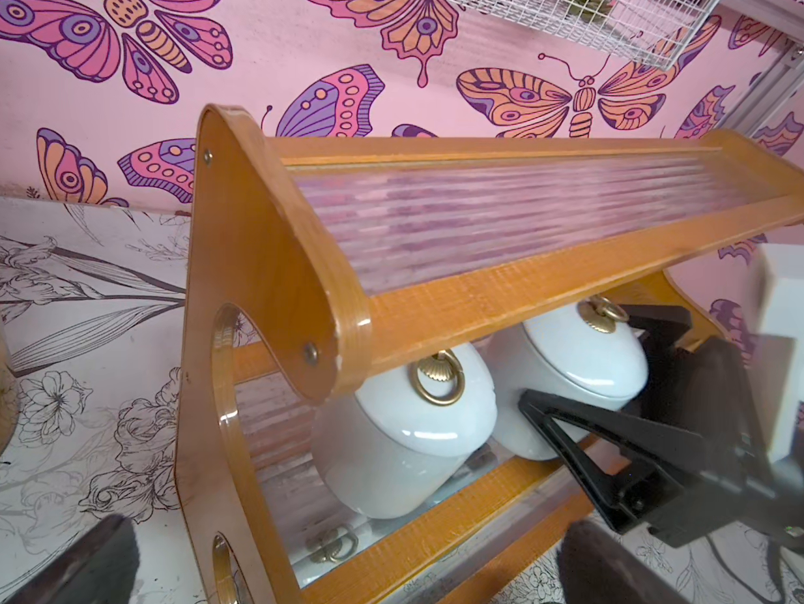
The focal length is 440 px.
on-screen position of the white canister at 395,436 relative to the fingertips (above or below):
above
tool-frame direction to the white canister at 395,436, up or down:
down
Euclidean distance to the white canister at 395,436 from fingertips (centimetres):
8.6
